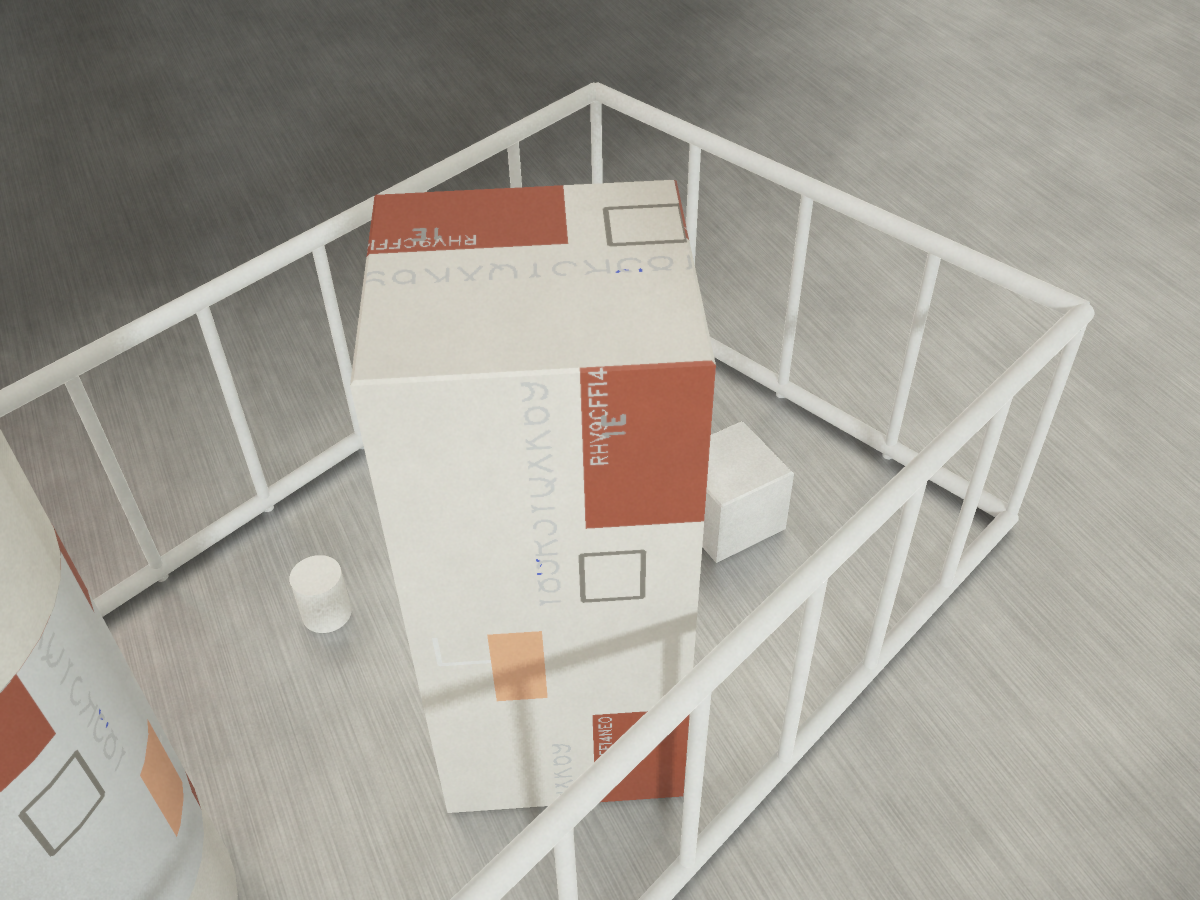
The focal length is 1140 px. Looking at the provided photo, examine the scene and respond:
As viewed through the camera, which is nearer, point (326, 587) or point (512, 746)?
point (512, 746)

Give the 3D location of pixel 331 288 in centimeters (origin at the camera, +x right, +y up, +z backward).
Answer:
(-10.0, 6.0, -42.6)

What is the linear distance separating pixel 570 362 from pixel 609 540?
56 mm

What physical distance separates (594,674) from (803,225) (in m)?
0.208

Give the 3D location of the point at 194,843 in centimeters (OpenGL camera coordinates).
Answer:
(-11.0, -10.7, -31.1)

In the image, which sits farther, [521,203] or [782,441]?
[782,441]

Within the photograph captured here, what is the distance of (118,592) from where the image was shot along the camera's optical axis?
0.423m

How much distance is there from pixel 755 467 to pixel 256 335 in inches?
10.00

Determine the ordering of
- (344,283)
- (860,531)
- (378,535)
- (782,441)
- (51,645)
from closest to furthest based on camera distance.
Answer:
(51,645) → (860,531) → (378,535) → (782,441) → (344,283)

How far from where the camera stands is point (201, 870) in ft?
1.037

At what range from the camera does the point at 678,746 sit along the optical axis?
347 mm

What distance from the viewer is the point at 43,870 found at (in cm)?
25.0

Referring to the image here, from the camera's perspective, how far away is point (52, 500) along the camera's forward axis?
46.7 cm

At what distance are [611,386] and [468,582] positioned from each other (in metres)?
0.072

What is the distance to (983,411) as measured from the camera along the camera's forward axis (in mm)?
338

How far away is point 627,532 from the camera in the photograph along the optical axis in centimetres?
27.5

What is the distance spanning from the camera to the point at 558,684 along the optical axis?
319 millimetres

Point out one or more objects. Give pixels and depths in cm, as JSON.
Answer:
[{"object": "cube", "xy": [743, 492], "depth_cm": 41.9}, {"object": "box", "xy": [539, 472], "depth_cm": 25.8}]
